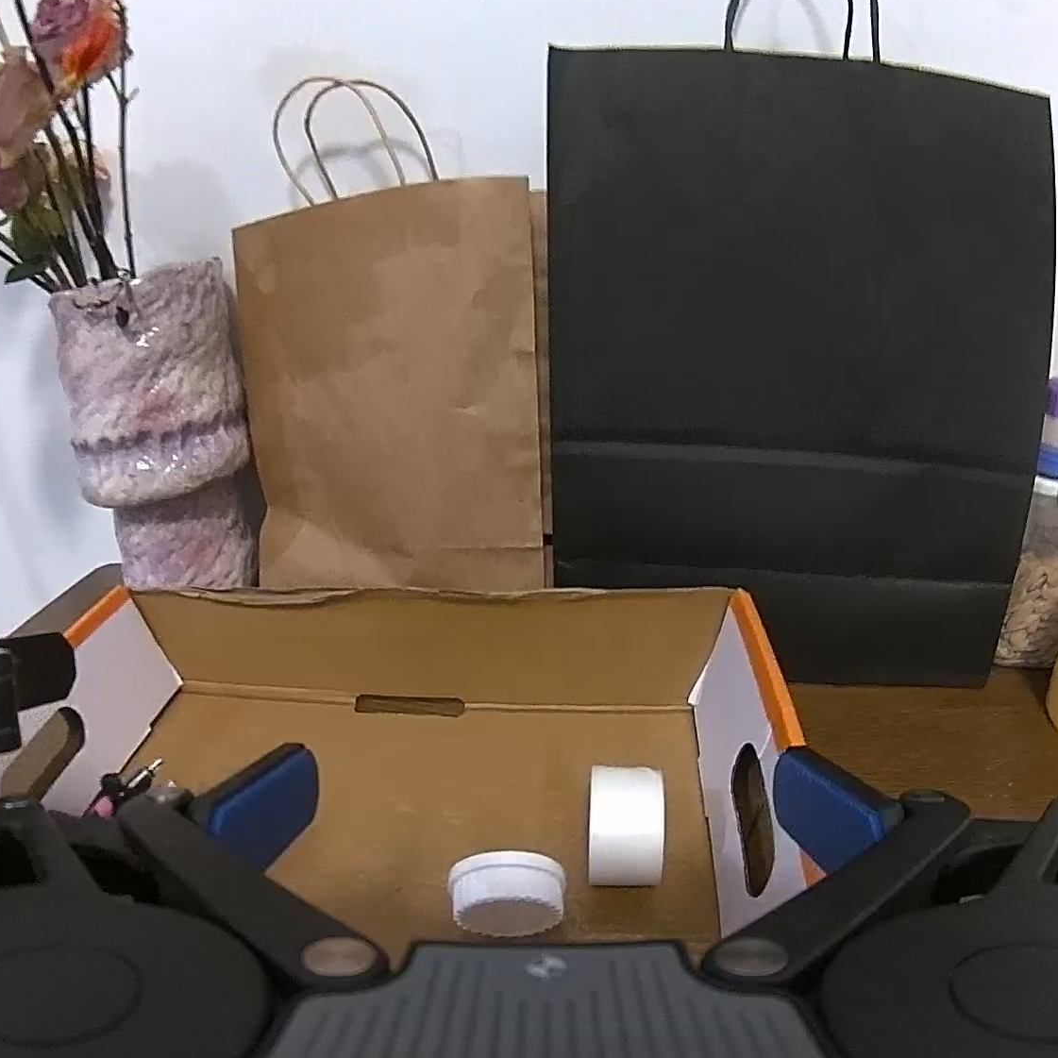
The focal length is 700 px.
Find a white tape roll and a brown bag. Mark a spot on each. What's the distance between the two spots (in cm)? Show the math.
White tape roll: pixel (625, 825), depth ~ 24.3 cm
Brown bag: pixel (395, 375), depth ~ 39.0 cm
Gap in the image plane ~ 23.9 cm
Depth gap = 39.0 - 24.3 = 14.7 cm
Distance = sqrt(gap in the image plane**2 + depth gap**2) = sqrt(23.9**2 + 14.7**2) = 28.1 cm
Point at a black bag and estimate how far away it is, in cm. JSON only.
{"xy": [801, 357], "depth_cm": 30.3}
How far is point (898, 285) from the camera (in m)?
0.277
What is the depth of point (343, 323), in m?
0.388
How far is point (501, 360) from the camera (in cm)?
38.2
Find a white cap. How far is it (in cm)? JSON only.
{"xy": [505, 891], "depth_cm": 21.4}
